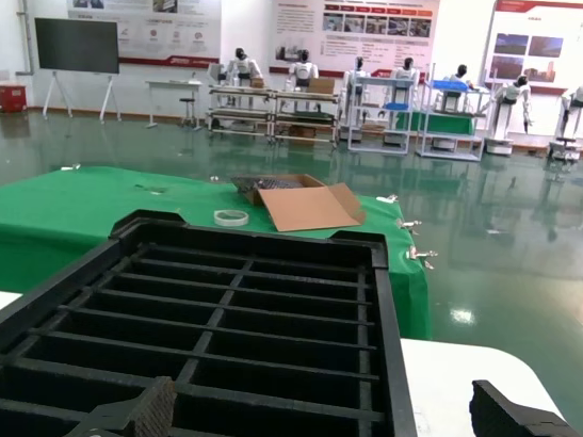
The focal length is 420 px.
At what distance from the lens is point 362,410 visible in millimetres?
293

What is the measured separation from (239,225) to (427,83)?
18.350ft

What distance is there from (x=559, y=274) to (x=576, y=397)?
1.378m

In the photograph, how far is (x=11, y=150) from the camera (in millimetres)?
4631

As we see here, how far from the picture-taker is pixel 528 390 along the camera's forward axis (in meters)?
0.489

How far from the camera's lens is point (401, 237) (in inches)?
41.82

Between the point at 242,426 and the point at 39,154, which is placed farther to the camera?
the point at 39,154

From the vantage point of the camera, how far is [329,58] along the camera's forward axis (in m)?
6.523

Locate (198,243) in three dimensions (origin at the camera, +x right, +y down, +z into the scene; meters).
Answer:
(-0.120, 0.032, 0.543)

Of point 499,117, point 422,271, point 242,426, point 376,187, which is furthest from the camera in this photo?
point 499,117

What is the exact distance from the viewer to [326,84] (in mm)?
6211

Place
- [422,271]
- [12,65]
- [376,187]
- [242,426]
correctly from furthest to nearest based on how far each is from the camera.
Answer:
[12,65]
[376,187]
[422,271]
[242,426]

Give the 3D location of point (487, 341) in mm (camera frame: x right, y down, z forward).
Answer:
(1043, 655, 2207)

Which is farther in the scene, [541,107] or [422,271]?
[541,107]

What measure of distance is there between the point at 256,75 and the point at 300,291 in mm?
6347

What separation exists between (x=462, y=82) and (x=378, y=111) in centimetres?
122.3

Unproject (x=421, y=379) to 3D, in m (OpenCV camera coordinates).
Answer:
(0.154, 0.191, 0.494)

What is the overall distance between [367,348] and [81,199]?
1061mm

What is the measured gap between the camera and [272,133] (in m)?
6.422

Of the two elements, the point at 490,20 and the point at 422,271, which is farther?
the point at 490,20

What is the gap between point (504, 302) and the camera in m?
2.593

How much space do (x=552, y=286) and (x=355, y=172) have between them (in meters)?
2.586

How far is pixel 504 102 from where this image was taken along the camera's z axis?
574.5cm
